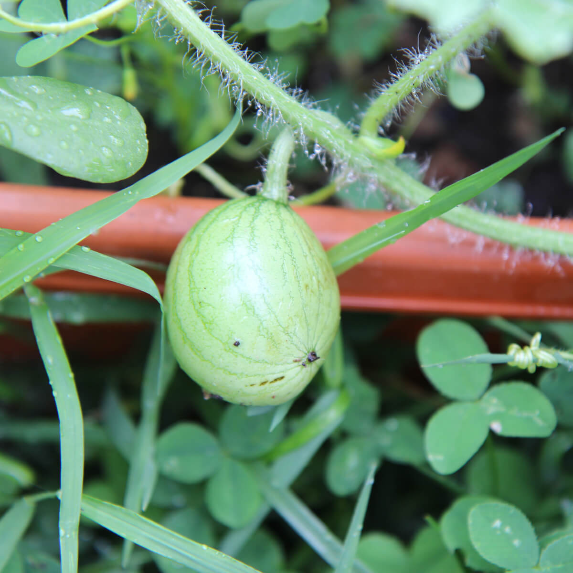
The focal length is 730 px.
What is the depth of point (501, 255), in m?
0.230
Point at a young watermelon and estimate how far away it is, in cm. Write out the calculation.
Position in the image: (252, 302)
Edge pixels: (249, 197), (254, 403)
Size in the image = sqrt((254 - 249)^2 + (403 - 197)^2) = 206 px
Physical size ≈ 5.2 cm
Depth = focal length * physical size / size in the image = 730 * 5.2 / 206 = 18.4 cm
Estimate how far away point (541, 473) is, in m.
0.248
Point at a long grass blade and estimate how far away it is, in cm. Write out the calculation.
Position in the image: (147, 430)
Edge pixels: (125, 566), (161, 327)
Size in the image = sqrt((161 - 125)^2 + (566 - 327)^2) = 242 px
Physical size ≈ 7.7 cm
Depth = focal length * physical size / size in the image = 730 * 7.7 / 242 = 23.2 cm
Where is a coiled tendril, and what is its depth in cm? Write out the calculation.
Position in the image: (531, 355)
Edge pixels: (507, 353), (556, 358)
Size in the image = sqrt((556 - 507)^2 + (358 - 353)^2) = 49 px
Physical size ≈ 1.3 cm
Depth = focal length * physical size / size in the image = 730 * 1.3 / 49 = 19.4 cm
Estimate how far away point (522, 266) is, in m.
0.231
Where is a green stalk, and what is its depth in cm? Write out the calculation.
Position in the image: (421, 74)
Edge pixels: (360, 128), (490, 14)
Size in the image = sqrt((490 - 360)^2 + (128 - 14)^2) = 173 px
Physical size ≈ 4.8 cm
Depth = focal length * physical size / size in the image = 730 * 4.8 / 173 = 20.3 cm
